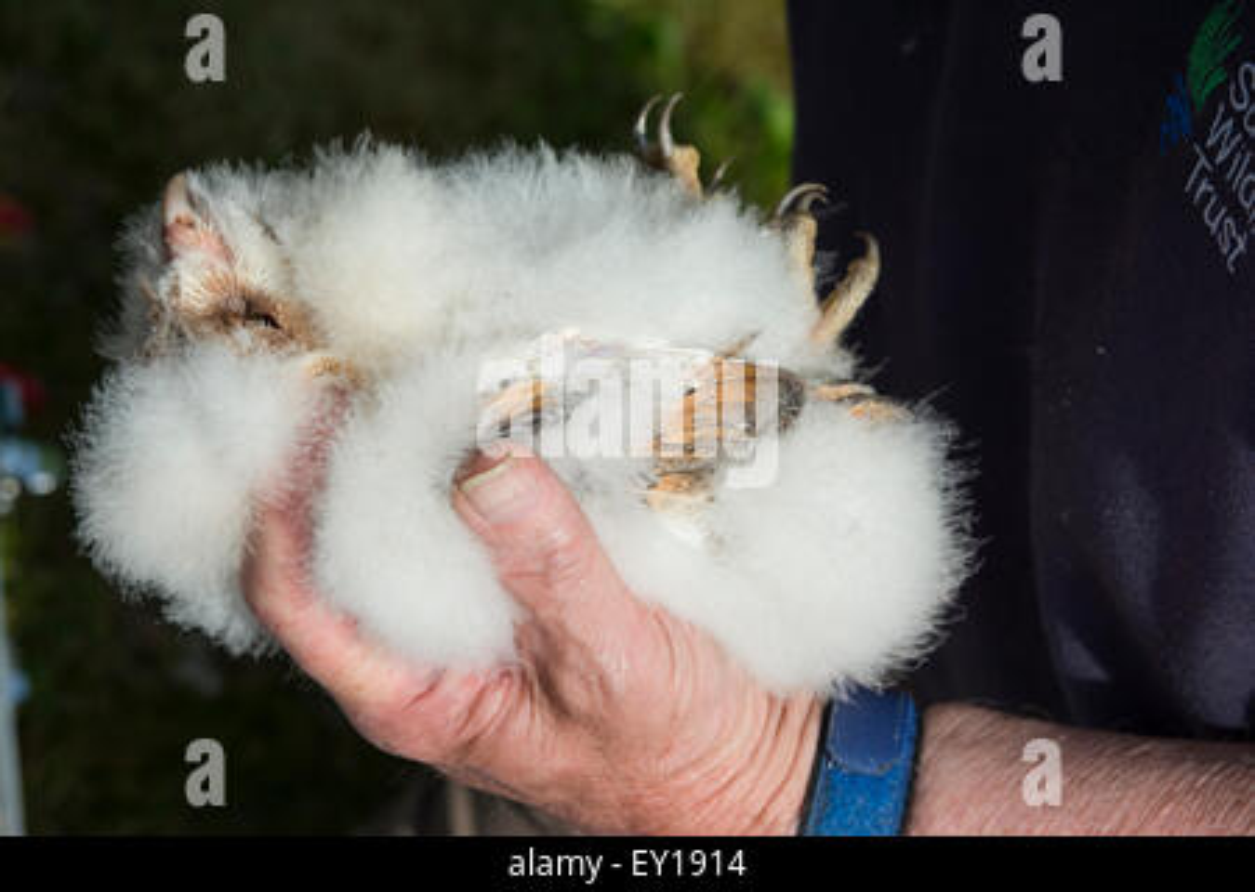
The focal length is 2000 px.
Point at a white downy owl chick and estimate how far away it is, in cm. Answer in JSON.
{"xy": [503, 360], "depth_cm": 58.6}
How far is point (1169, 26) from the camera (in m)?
0.657
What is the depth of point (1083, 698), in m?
0.755
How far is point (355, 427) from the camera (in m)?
0.589
